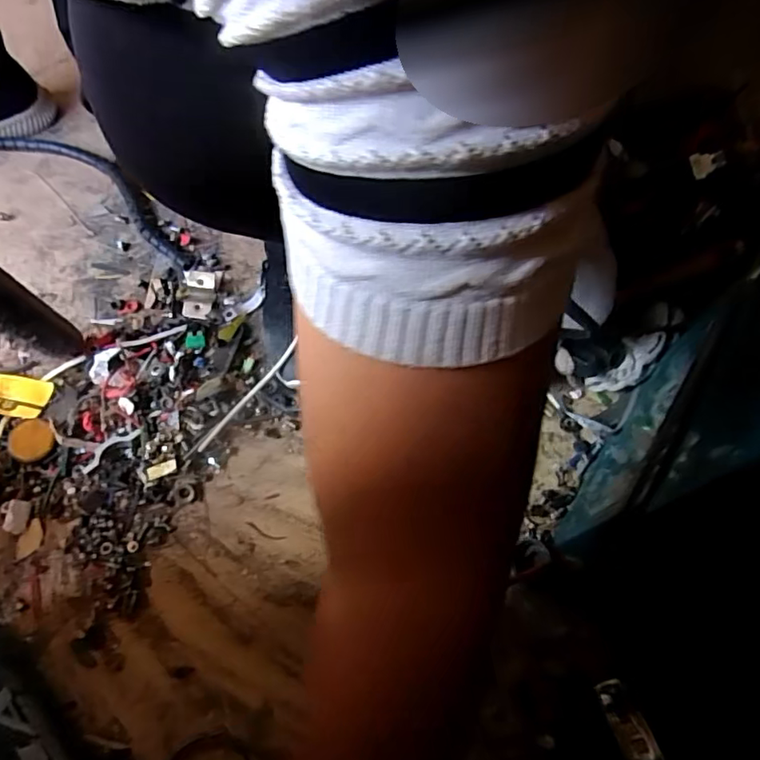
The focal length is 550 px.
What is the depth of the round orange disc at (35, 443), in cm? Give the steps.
Endpoints: (7, 440), (56, 440)
Actual size: about 4.4 cm
Size in pixels = 56 - 7 = 49 px
Distance = focal length * actual size / size in pixels = 550 * 4.4 / 49 = 49.4 cm
